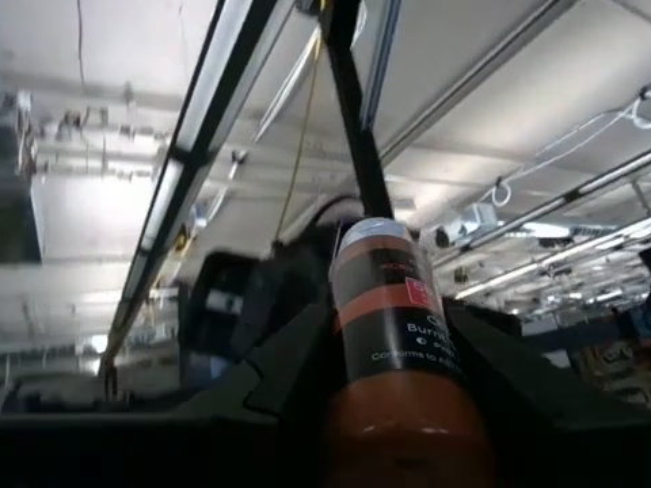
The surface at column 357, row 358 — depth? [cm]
8.4

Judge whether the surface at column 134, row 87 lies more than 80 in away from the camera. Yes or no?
Yes.

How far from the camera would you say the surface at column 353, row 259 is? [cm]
11.7

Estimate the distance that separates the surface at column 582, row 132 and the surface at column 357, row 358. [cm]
430.7

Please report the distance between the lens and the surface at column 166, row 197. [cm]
234.2

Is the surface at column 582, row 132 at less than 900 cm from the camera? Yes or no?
Yes.

